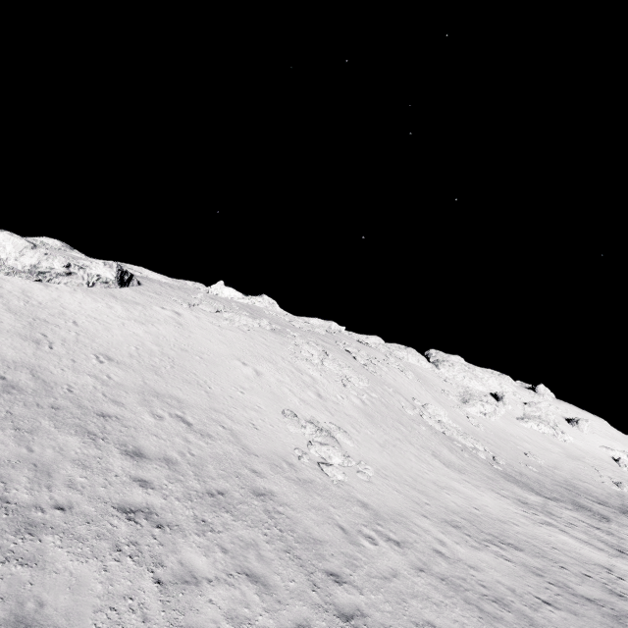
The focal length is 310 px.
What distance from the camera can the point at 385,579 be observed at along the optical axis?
9.27 metres

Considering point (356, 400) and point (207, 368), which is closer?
point (207, 368)

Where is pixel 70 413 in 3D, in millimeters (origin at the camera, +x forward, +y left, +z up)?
(9969, 7741, -3162)

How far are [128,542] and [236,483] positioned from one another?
4055mm

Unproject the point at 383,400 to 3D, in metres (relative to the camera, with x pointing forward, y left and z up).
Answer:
(27.28, -6.01, -7.54)

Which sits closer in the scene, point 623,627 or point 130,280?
point 623,627

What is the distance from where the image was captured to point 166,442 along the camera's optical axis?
10883mm

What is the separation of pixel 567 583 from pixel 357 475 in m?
9.58

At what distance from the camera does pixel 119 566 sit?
6.22 meters

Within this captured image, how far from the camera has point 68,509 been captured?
22.6ft

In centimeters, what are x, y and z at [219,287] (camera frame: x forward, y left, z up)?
(4247, 1281, 352)

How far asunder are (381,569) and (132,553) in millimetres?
7148

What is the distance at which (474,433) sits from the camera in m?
37.8

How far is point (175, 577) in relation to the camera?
21.5 ft

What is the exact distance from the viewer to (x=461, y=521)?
1526 cm

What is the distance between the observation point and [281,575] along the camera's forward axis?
7812 millimetres

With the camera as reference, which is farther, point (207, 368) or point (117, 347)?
point (207, 368)

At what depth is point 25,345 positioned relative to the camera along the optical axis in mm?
12547

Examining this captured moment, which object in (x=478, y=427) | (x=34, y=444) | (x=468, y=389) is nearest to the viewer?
(x=34, y=444)

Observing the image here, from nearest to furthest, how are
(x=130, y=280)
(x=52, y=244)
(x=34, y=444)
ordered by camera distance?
(x=34, y=444), (x=130, y=280), (x=52, y=244)

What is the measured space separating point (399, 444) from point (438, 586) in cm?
1130

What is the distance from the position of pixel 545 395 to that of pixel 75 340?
89402mm

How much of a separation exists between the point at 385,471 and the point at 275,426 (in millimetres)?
6462
